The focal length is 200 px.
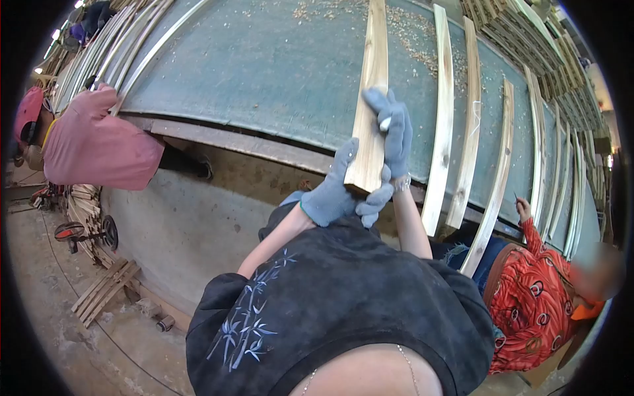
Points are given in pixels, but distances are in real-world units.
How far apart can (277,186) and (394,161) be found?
1.099m

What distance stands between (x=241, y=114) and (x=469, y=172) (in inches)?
28.10

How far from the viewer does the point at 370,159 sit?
9.97 inches

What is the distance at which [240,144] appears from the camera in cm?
54.3

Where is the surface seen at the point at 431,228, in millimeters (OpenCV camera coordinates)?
(324, 82, 506)

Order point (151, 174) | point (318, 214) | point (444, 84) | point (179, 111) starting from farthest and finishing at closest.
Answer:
point (151, 174)
point (179, 111)
point (444, 84)
point (318, 214)

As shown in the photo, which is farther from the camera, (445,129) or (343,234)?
(445,129)

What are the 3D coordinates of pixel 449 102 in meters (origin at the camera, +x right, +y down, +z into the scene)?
(0.418, -0.308, 0.484)

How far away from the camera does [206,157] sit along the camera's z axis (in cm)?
125.1

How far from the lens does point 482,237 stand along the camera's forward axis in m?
0.480

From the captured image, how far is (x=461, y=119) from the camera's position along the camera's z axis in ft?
1.709

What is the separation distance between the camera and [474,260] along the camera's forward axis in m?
0.477

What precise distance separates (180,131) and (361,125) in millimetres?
613

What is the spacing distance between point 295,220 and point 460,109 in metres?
0.675

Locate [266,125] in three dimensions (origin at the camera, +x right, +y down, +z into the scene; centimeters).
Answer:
(-13.9, -20.7, 52.5)

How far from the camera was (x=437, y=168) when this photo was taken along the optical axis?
49.7 centimetres

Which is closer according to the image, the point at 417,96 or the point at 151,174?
the point at 417,96

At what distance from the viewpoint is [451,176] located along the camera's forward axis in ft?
1.760

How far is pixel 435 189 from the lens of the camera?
1.635 ft

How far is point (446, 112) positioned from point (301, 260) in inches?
23.56

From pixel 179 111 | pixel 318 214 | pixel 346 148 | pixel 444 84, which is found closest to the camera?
pixel 346 148

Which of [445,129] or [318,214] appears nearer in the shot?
[318,214]

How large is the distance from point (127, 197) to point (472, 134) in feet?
8.210
